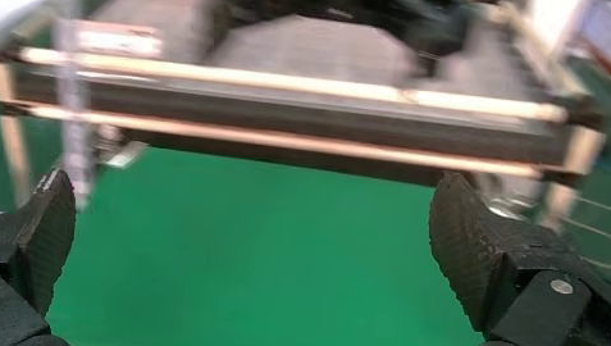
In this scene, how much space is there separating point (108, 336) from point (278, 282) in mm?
198

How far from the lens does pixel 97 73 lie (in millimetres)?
1038

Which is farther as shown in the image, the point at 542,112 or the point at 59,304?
the point at 542,112

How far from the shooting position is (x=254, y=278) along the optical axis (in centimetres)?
64.2

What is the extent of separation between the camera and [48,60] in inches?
39.11

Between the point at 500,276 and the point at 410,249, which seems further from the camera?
the point at 410,249

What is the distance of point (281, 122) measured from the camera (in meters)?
1.013

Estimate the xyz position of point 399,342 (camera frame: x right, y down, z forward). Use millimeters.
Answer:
(93, 174, 596)

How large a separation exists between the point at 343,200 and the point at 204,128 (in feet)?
1.149

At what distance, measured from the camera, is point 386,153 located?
993mm

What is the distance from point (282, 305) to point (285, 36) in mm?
833

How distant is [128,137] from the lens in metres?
1.044

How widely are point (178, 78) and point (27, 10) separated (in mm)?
474

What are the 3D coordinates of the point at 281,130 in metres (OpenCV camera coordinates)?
(-0.047, -0.077, 1.008)

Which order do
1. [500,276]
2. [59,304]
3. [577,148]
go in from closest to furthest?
[500,276] → [59,304] → [577,148]

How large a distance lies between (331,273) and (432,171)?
17.61 inches

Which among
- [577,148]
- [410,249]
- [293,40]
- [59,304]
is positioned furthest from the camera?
[293,40]

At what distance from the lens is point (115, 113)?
1018mm

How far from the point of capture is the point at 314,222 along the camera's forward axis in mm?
737

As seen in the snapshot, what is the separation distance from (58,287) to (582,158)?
0.809 metres

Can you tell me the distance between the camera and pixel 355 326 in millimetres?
606

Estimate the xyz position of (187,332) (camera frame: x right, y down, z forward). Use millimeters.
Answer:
(-122, 164, 564)

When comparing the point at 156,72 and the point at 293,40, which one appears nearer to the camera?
the point at 156,72
